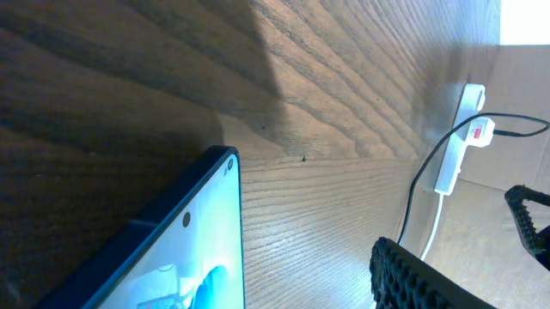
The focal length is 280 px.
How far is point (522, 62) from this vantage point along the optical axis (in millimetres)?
779

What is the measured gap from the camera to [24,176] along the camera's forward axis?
0.061m

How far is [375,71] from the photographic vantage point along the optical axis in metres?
0.188

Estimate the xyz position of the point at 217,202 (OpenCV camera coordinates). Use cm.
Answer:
(-1.7, 1.4, 8.2)

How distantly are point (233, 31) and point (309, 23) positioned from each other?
1.75 inches

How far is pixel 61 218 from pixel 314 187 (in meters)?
0.122

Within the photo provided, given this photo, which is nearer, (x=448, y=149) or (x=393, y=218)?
(x=393, y=218)

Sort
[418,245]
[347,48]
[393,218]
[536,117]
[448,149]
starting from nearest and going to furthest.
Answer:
1. [347,48]
2. [393,218]
3. [448,149]
4. [418,245]
5. [536,117]

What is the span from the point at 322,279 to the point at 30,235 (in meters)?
0.190

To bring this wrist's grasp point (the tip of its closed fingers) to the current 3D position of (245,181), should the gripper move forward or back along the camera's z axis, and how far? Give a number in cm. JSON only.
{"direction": "forward", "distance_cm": 2.2}

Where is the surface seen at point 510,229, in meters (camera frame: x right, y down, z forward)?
(0.656, 0.211, 0.777)

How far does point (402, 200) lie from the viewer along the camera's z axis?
35.4cm

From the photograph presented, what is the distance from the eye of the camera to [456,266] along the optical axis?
2.801 feet

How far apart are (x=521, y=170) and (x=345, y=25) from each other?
0.903m

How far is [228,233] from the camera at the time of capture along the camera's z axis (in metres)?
0.089

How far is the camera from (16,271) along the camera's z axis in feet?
0.210

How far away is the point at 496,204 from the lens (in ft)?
2.622

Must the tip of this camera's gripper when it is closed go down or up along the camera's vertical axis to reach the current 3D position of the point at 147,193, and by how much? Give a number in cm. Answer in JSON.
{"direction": "up", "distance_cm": 2.2}

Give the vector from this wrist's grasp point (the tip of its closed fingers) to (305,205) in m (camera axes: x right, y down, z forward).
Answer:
(0.017, -0.004, 0.066)

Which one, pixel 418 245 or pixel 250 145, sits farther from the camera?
pixel 418 245

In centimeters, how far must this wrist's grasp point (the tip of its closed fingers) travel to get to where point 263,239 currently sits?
4.4

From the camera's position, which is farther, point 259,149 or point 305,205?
point 305,205

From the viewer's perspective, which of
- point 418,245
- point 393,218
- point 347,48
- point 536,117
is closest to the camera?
point 347,48

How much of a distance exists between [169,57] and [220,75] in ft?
0.062

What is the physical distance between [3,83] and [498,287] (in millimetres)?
1082

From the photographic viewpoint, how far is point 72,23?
60 mm

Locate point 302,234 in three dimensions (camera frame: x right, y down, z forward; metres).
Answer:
(0.016, 0.048, 0.168)
